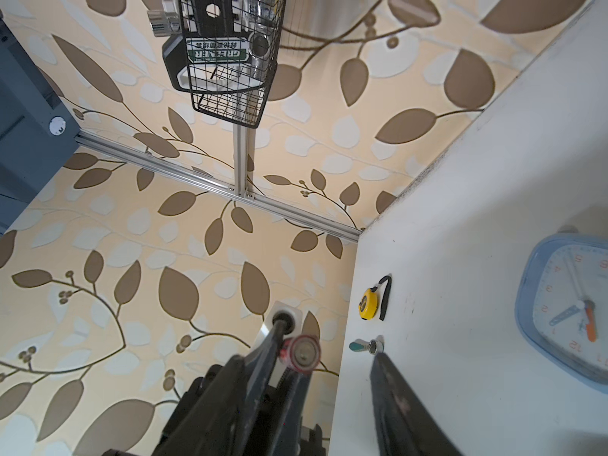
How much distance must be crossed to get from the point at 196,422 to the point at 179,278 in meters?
0.755

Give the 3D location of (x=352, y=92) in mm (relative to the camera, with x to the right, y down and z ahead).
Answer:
(86, -228, 454)

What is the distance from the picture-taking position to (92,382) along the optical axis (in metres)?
0.617

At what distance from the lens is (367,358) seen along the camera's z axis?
0.553 metres

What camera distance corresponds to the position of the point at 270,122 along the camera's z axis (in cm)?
56.7

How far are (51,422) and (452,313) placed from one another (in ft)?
2.806

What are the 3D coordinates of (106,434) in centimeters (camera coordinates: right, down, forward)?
(-45.0, 43.8, 58.9)

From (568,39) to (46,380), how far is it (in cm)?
109.8

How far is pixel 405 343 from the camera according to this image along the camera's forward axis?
43.1cm

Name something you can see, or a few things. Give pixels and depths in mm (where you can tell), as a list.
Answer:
- green-and-black tool holder (217,53): 301 mm
- black wire basket (226,107)
- pale-blue rounded-square plastic alarm clock (596,311): 172 mm

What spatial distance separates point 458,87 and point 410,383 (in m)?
0.436

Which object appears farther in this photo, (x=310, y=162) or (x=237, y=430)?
(x=310, y=162)

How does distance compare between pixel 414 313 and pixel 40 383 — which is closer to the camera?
pixel 414 313

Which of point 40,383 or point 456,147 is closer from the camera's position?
point 456,147

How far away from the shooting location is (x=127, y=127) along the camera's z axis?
0.739 metres

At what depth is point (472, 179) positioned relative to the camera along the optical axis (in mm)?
382

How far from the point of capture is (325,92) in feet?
1.536

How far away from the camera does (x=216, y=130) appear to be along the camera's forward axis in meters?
0.638
